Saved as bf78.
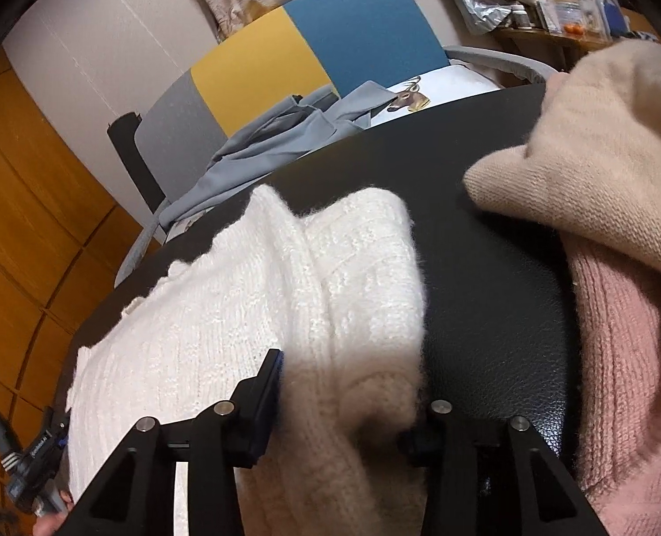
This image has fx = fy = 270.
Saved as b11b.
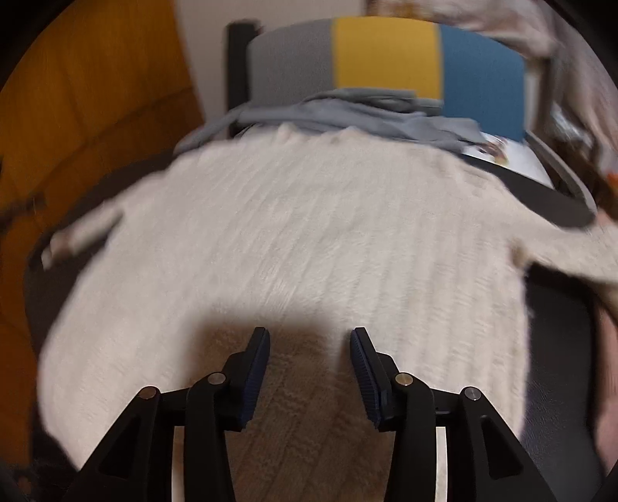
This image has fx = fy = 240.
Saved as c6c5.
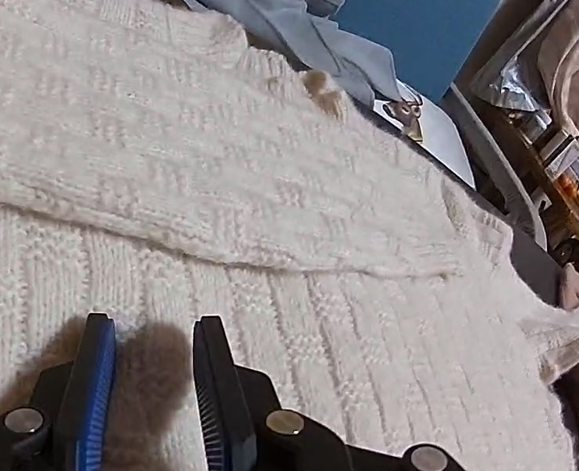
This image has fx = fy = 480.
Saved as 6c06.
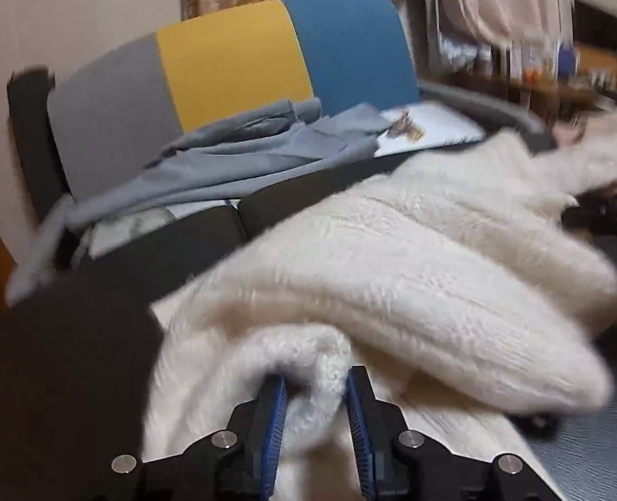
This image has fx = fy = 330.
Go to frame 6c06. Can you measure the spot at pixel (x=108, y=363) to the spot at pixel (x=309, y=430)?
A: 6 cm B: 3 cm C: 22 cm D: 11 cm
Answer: C
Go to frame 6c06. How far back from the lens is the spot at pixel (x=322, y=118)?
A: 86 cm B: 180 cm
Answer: A
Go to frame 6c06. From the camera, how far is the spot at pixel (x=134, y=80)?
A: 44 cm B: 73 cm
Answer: B
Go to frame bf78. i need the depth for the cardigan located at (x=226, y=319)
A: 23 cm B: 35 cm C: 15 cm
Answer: C
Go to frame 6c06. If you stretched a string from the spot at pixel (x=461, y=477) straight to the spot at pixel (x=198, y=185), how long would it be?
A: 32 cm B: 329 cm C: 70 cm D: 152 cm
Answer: C
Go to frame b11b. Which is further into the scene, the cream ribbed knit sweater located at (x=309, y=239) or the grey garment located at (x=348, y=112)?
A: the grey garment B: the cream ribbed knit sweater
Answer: A
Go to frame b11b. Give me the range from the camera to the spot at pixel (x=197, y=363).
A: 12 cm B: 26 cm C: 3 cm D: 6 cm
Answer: A
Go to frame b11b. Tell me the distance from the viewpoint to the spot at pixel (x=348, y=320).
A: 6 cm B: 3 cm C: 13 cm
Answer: C
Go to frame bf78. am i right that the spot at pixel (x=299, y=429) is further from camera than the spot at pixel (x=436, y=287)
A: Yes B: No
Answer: B
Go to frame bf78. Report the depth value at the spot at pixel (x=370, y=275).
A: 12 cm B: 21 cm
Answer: A
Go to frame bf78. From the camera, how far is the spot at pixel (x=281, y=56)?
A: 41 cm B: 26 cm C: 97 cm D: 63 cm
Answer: D
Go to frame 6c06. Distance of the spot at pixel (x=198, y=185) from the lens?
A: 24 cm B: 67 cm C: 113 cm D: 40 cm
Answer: B
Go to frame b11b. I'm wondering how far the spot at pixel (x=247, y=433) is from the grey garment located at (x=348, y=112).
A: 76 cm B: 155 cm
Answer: A
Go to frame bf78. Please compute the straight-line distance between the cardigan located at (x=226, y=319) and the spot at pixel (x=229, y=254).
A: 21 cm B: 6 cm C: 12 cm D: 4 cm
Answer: B
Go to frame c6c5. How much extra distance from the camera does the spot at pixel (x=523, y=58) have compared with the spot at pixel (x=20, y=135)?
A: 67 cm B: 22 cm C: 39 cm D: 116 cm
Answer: D
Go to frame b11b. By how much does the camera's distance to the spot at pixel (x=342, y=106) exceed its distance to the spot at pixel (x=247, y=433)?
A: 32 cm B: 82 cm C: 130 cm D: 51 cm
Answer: D
